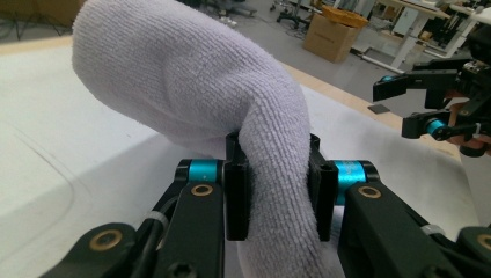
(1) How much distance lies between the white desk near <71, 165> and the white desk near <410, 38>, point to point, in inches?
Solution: 141.1
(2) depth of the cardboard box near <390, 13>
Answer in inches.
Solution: 157.5
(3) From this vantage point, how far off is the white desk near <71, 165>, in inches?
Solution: 7.4
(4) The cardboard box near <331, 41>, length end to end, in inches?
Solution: 18.9
